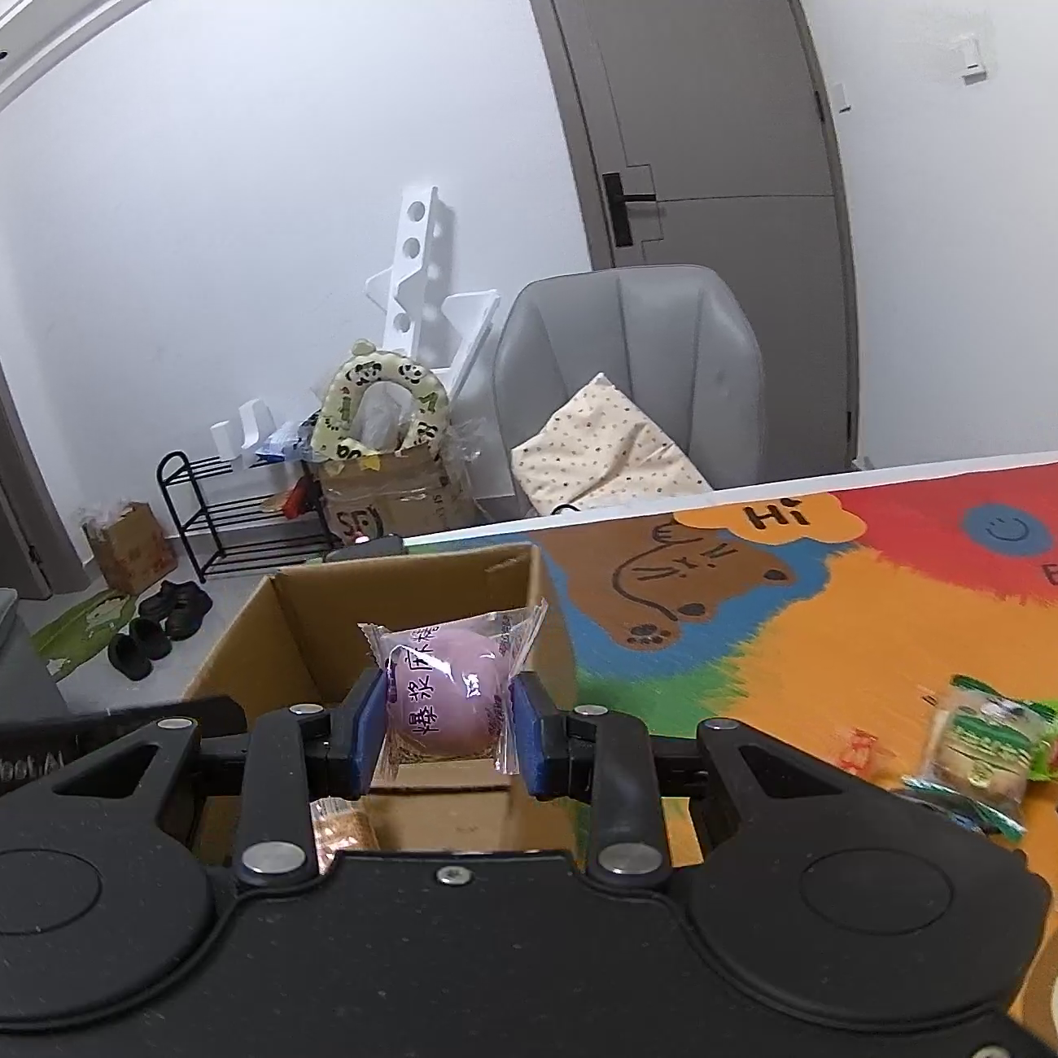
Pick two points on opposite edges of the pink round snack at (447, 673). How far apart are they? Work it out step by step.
Physical size ~ 3.1 cm
Edge pixels: (445, 756), (449, 628)
Apparent size = sqrt((449 - 445)**2 + (756 - 628)**2) = 128 px
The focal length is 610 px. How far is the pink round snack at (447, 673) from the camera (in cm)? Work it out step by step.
Distance = focal length * physical size / apparent size = 610 * 3.1 / 128 = 14.8 cm
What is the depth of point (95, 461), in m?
2.381
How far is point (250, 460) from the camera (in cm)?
200.0
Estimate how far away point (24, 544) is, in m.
2.425
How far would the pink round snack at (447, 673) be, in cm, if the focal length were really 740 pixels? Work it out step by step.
Distance = focal length * physical size / apparent size = 740 * 3.1 / 128 = 17.9 cm
